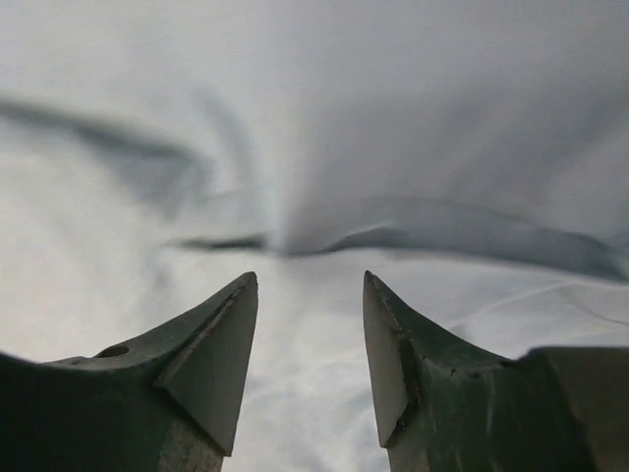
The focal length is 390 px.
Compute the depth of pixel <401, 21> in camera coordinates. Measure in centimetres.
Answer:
13.2 cm
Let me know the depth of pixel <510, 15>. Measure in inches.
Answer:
5.0 in
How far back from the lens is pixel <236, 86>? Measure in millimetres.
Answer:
149 mm
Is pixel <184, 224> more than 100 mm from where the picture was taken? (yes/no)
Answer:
Yes
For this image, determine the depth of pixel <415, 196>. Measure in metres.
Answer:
0.165 m
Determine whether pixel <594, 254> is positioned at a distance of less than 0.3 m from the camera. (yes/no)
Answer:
Yes
